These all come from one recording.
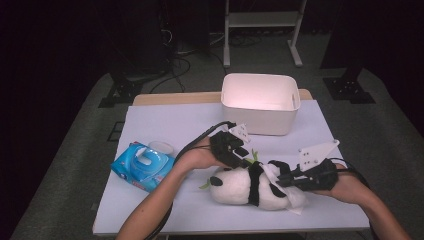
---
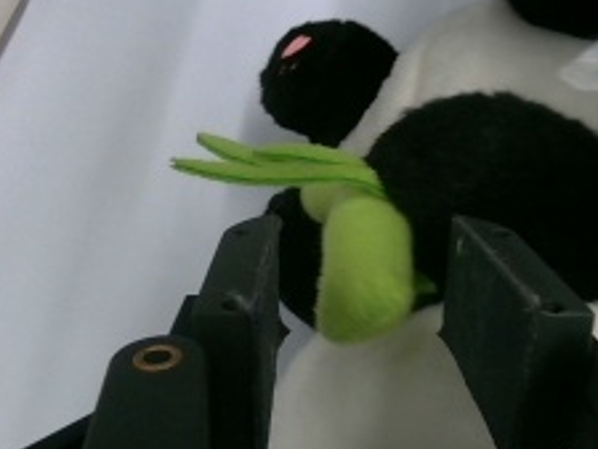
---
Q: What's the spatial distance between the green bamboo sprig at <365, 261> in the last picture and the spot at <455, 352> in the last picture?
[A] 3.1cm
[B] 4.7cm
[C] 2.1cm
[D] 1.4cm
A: [A] 3.1cm
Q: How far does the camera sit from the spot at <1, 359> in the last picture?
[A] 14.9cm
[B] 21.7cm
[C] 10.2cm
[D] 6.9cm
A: [B] 21.7cm
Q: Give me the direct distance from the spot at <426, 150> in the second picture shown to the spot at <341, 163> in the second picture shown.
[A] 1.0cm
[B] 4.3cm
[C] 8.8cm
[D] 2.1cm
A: [D] 2.1cm
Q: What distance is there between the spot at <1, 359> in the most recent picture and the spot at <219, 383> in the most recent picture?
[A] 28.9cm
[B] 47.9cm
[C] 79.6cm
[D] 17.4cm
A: [D] 17.4cm
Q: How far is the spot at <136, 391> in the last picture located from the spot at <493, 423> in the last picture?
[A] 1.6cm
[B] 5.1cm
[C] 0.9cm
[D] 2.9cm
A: [B] 5.1cm
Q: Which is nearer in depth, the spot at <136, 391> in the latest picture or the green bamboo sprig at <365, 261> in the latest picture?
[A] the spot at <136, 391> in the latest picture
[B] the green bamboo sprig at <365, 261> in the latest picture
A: [A] the spot at <136, 391> in the latest picture
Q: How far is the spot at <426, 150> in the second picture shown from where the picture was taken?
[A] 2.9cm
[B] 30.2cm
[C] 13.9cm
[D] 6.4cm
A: [C] 13.9cm
